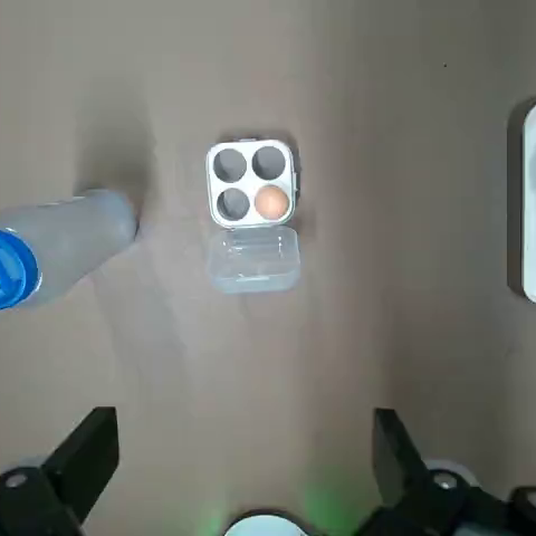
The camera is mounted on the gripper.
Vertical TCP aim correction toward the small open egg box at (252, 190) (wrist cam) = up
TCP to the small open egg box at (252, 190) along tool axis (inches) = 15
